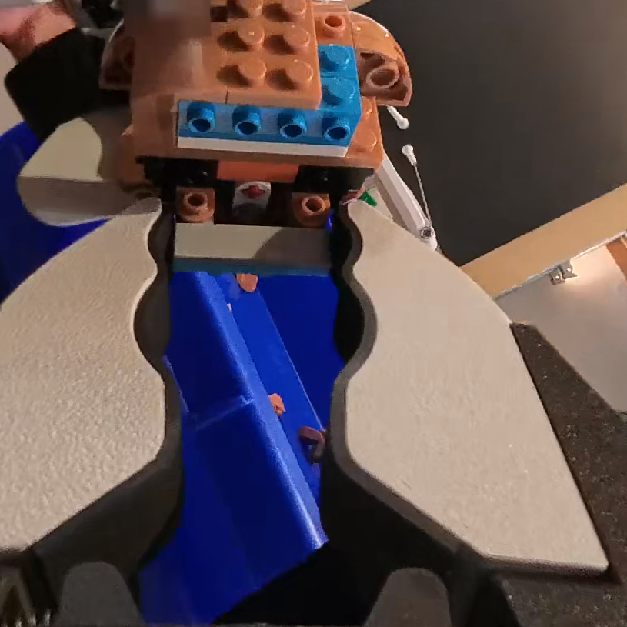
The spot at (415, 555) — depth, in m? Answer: 0.072 meters
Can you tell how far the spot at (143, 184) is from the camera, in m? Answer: 0.130 meters
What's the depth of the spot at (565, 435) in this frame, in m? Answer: 0.082 meters
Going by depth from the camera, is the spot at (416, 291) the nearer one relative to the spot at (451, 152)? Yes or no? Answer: yes
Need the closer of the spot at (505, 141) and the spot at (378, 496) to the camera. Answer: the spot at (378, 496)
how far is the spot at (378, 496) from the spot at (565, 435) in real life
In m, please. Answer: 0.026 meters
